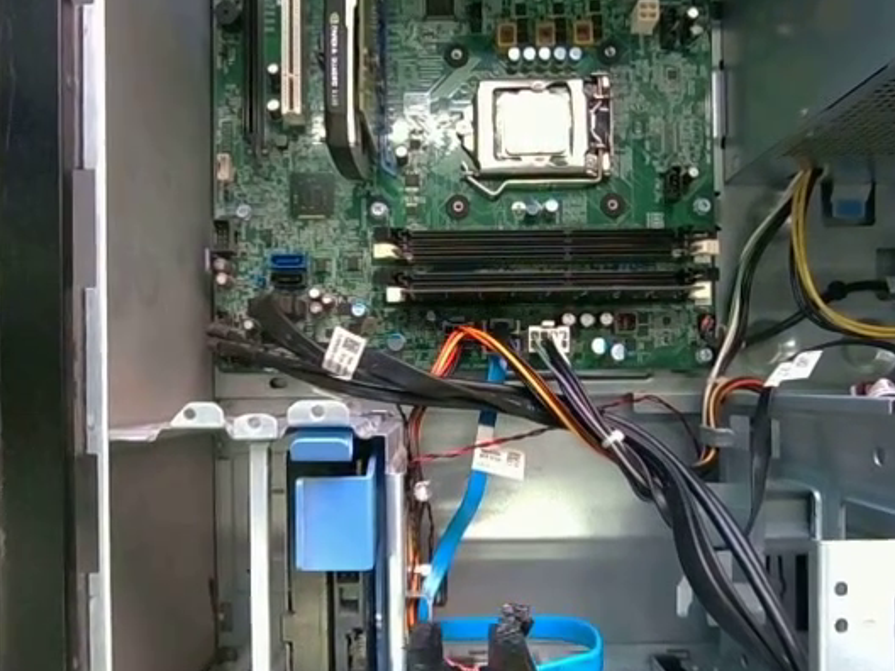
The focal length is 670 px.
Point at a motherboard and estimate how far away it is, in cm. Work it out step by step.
Location: (451, 149)
Edge pixels: (216, 172), (712, 172)
Size in the image = 712 - 216 = 496 px
Physical size ≈ 24.0 cm
Distance from the camera = focal length * physical size / size in the image = 670 * 24.0 / 496 = 32.4 cm
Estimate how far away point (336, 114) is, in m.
0.26
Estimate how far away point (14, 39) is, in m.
0.17
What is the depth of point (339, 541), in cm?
18.7
